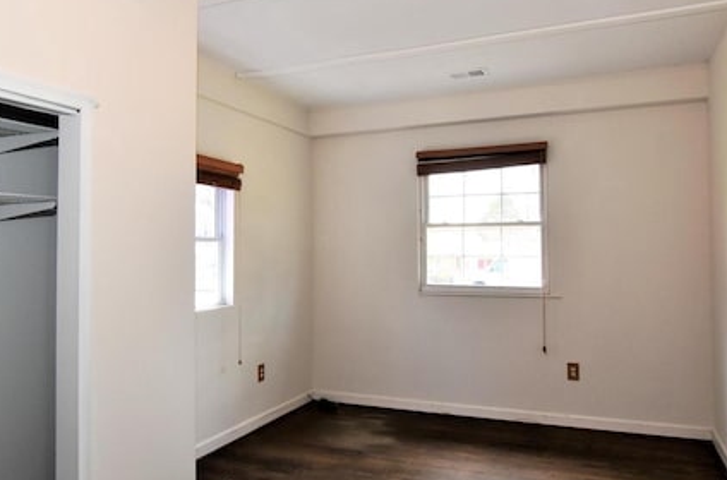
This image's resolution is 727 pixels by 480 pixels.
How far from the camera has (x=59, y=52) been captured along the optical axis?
1989mm

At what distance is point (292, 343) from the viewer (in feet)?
16.5

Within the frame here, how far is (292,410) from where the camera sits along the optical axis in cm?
496

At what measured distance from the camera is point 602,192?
4.64 metres

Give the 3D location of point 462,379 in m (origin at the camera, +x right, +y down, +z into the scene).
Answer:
(0.78, 1.12, 4.95)

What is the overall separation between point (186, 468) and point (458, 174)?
127 inches

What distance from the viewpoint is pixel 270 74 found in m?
4.16

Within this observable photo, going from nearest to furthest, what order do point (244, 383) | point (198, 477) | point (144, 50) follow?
point (144, 50) < point (198, 477) < point (244, 383)

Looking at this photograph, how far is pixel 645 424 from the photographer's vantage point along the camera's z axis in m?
4.48

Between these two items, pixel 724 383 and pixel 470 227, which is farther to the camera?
pixel 470 227

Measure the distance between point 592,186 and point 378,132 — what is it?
172 centimetres

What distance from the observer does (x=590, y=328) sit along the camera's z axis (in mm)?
4638

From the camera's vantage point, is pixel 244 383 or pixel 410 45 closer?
pixel 410 45

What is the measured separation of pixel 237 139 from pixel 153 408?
2.35 meters

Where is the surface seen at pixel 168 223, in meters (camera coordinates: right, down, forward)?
(-0.81, -0.07, 2.51)

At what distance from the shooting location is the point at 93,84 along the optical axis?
2129 millimetres

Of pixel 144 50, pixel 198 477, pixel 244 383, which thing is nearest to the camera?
pixel 144 50

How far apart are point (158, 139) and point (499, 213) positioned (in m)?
3.08

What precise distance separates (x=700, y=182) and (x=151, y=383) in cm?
386

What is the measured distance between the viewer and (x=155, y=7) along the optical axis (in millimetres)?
2451

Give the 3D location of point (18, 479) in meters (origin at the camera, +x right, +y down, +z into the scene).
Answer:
(-1.52, 1.05, 2.57)

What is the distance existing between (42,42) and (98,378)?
1155mm

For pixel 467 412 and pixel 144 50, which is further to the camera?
pixel 467 412
